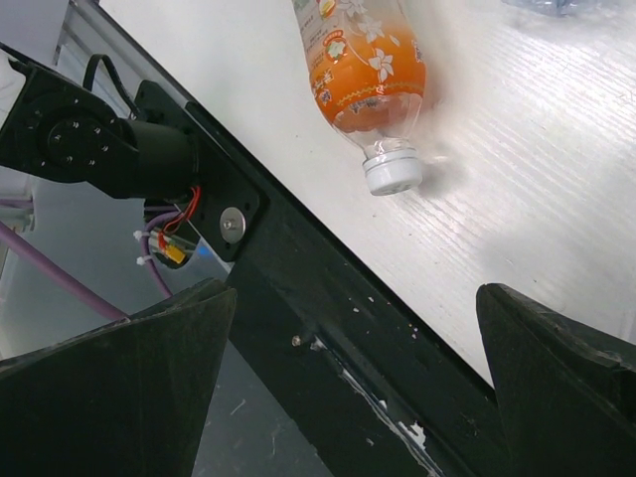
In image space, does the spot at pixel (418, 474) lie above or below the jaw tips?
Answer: The spot at pixel (418, 474) appears below the jaw tips in the picture.
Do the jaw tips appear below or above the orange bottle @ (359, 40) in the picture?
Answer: In the picture, the jaw tips are below the orange bottle @ (359, 40).
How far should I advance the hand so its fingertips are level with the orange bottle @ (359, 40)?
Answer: Still 5.1 in.
